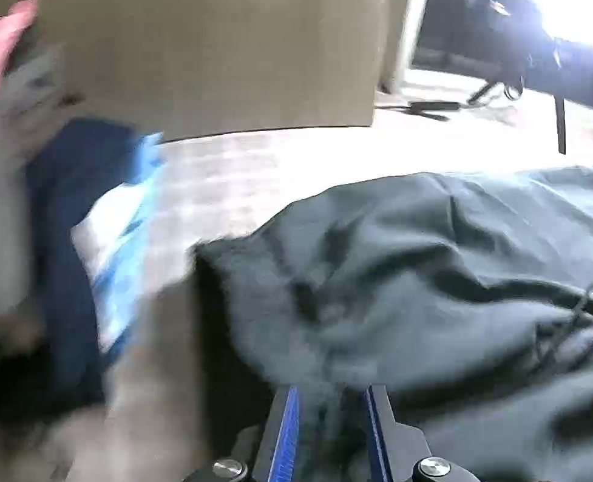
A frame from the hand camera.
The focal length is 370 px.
**Question:** For this photo, is the spot at pixel (189, 459) or the spot at pixel (411, 200) closer to the camera?
**Answer:** The spot at pixel (189, 459).

**Question:** Can you tell if the spot at pixel (369, 160) is closer to the camera than the spot at pixel (359, 330)?
**Answer:** Nope.

**Question:** i need the depth for the spot at pixel (491, 410)
No need to be exact. Don't use digits.
**Answer:** Sixteen centimetres.

**Question:** how far away is the spot at pixel (491, 410) from the spot at pixel (359, 330)
No need to be exact. Don't use digits.
**Answer:** Nine centimetres.

**Question:** What distance is the spot at pixel (287, 145) from the camera at? No need to be exact. Don't use digits.
**Answer:** Thirty-nine centimetres.

**Question:** Camera distance of the spot at pixel (117, 37)? No need to be exact. Don't use digits.
**Answer:** Thirty-two centimetres.

